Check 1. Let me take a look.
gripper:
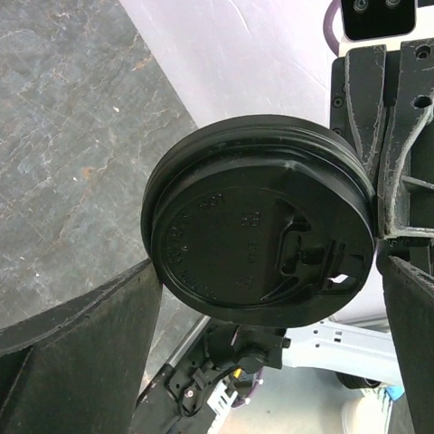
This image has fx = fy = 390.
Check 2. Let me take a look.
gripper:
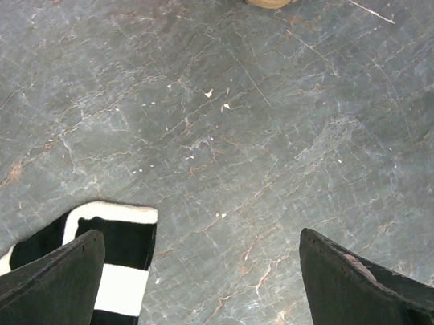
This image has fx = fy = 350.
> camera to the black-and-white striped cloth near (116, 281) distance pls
394 millimeters
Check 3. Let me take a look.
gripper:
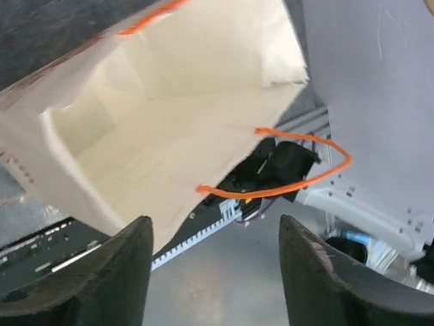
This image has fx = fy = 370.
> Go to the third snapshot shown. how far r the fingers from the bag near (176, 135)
236 millimeters
